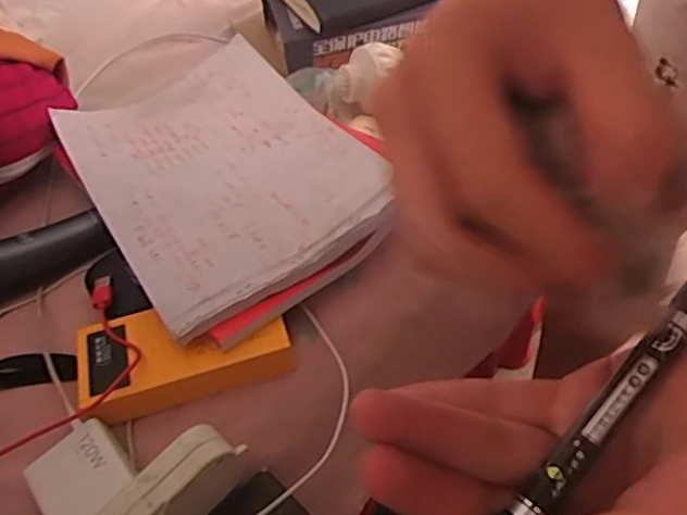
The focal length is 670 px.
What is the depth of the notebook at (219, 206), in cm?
56.7
